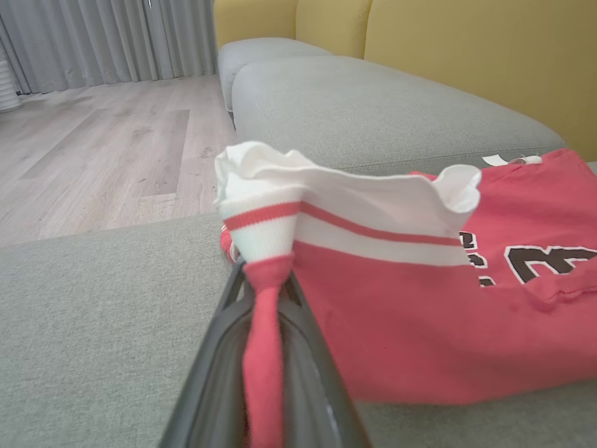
**Kindly provide the distance between the yellow backrest @ (484, 56) and the wood floor @ (49, 155). [millimetres] No need to be exact. Number only.**
1826

**pixel (197, 23) or the wood floor @ (49, 155) nearer to camera**
wood floor @ (49, 155)

**distance from pixel (481, 32) to pixel (387, 20)? [millimetres] No need to be exact. Number only.**
519

**I'd like the distance from the camera to pixel (454, 239). [millimetres] No need to be exact. Number only.**
129

